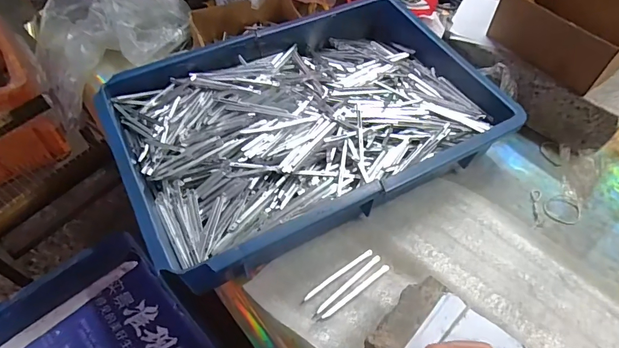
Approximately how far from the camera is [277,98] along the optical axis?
1.599ft

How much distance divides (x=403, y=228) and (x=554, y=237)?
6.70 inches

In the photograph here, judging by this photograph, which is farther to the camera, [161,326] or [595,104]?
[161,326]

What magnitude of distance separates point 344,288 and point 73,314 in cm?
47.4

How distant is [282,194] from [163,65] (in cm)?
21.4

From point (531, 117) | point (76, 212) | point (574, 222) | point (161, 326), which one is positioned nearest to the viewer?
point (574, 222)

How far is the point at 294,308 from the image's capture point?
1.300 feet

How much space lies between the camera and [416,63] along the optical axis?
55.1 cm

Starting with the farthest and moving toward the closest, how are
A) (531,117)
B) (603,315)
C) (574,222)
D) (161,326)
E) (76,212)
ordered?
1. (76,212)
2. (161,326)
3. (531,117)
4. (574,222)
5. (603,315)

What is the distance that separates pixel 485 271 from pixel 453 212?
73 millimetres

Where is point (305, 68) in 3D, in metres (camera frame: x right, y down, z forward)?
(-0.005, -0.138, 0.525)

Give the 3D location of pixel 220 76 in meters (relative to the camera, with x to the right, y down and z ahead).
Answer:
(-0.112, -0.122, 0.507)

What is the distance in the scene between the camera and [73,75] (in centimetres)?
56.8

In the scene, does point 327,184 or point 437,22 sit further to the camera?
point 437,22

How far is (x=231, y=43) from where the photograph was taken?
0.52 metres

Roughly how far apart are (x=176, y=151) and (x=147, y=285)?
0.32 metres

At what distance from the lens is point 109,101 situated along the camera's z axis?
1.509ft

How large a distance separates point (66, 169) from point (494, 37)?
745 mm

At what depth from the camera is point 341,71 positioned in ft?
1.75

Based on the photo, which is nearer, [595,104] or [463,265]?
[463,265]

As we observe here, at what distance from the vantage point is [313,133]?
0.47 m

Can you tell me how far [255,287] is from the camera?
405 mm

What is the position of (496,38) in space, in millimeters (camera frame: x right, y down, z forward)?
(241, -175, 521)
